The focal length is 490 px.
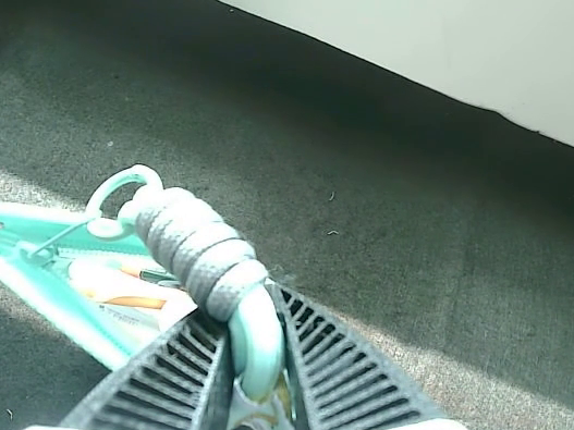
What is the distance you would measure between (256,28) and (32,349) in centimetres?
34.2

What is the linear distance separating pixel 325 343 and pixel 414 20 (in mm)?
371

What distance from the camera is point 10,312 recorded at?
327mm

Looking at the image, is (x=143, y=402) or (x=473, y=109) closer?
(x=143, y=402)

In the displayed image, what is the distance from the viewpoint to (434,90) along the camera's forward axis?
18.59 inches

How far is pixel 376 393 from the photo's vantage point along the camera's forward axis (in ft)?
0.293

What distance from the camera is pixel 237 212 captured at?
0.386 m

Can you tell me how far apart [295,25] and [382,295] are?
10.46 inches

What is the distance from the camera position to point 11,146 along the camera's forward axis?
0.387 metres

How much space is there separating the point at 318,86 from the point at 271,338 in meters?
0.379

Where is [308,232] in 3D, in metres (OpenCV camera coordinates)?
(0.017, 0.014, 0.385)

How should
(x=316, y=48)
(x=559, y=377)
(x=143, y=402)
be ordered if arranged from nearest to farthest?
(x=143, y=402)
(x=559, y=377)
(x=316, y=48)

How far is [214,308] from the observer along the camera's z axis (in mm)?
113

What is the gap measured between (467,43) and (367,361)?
1.236ft

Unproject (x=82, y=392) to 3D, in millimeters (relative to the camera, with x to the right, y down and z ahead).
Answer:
(-127, 111, 311)

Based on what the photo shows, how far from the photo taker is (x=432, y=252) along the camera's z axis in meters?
0.390

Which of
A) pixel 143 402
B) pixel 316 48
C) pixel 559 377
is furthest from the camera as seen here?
pixel 316 48

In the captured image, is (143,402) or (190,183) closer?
(143,402)

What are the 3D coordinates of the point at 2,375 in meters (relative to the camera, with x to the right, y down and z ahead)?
(-0.176, 0.099, 0.309)

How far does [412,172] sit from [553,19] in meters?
0.154

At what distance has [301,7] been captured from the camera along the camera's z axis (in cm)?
44.7

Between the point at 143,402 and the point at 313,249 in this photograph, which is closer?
the point at 143,402

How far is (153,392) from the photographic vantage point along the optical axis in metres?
0.094
